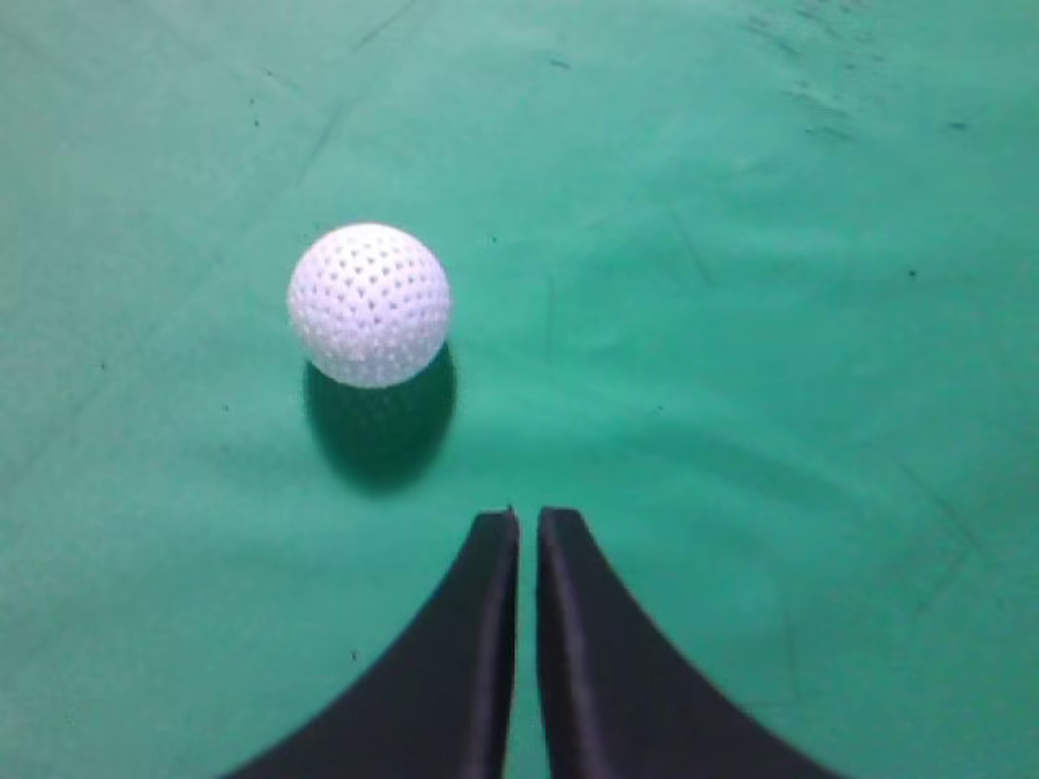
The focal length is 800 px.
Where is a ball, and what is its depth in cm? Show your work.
Position in the image: (369, 292)
Edge pixels: (332, 231), (410, 378)
Size in the image = √((410 - 332)² + (378 - 231)²) = 166 px
True size ≈ 4.0 cm
Depth = focal length · true size / size in the image = 800 · 4.0 / 166 = 19.3 cm
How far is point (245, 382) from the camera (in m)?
0.216
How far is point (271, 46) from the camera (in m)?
0.237
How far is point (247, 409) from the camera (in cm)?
21.4
